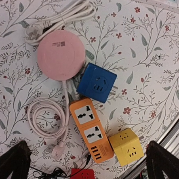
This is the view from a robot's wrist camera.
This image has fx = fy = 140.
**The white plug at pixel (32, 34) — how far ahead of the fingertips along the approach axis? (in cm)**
21.1 cm

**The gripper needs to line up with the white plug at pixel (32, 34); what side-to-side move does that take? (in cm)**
Left: 11.5 cm

